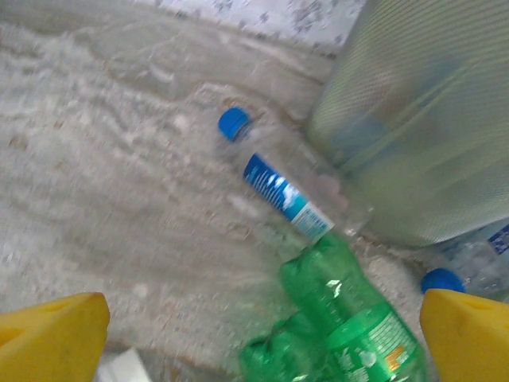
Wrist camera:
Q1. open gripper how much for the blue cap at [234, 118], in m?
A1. 0.030 m

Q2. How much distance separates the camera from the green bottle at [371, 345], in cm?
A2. 20.7 cm

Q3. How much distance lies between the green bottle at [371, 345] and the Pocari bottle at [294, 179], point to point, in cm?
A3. 13.4 cm

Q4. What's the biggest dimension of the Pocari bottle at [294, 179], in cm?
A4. 16.2 cm

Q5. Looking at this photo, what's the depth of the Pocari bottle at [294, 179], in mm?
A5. 263 mm

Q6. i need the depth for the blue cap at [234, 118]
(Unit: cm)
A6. 30.1 cm

